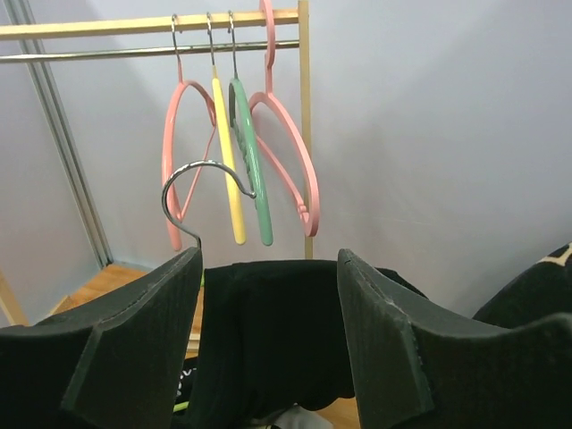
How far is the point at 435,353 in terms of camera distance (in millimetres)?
55

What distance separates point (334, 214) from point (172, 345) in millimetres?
622

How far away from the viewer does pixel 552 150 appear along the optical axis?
538 millimetres

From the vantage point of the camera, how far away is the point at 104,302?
0.087 metres

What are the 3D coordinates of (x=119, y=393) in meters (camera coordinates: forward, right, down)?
(0.075, -0.036, 0.040)

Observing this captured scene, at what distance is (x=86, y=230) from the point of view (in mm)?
952

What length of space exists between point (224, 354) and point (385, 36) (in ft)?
1.720

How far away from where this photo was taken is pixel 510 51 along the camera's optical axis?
1.643 feet

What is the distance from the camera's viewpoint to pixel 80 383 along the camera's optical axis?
6.1 cm

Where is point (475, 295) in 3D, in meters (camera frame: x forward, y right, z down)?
(0.695, 0.386, 0.168)

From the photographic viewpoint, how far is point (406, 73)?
560 millimetres

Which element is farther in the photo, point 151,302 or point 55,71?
point 55,71

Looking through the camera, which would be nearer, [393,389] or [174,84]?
[393,389]

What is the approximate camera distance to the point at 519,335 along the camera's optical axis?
41 mm

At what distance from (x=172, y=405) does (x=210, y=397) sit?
0.156 metres

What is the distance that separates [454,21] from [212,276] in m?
0.521

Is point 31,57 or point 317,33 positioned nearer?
point 31,57

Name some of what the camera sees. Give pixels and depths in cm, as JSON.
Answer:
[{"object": "black cloth", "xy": [269, 332], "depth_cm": 25.8}]
